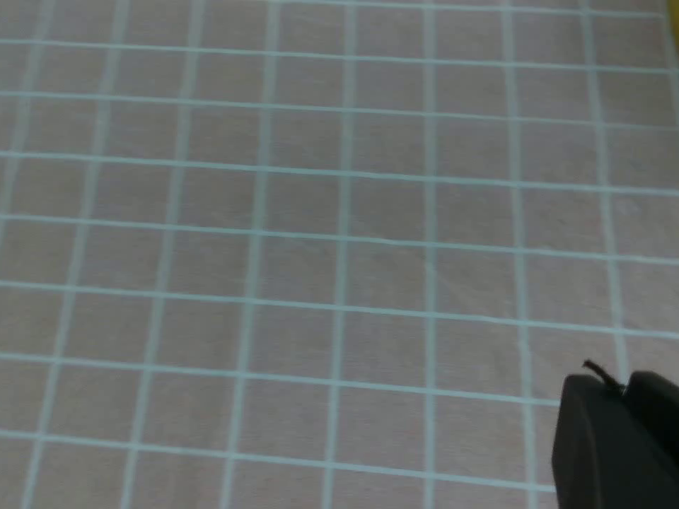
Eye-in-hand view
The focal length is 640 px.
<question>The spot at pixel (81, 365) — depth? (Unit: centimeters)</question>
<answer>33.3 centimeters</answer>
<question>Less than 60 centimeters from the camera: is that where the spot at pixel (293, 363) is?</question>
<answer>yes</answer>
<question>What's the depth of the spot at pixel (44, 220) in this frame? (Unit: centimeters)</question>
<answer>36.2 centimeters</answer>
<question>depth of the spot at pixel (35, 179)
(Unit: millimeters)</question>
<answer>371 millimeters</answer>
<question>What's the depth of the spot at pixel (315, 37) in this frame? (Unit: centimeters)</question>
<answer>39.7 centimeters</answer>
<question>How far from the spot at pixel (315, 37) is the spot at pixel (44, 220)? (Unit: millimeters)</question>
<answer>190 millimeters</answer>
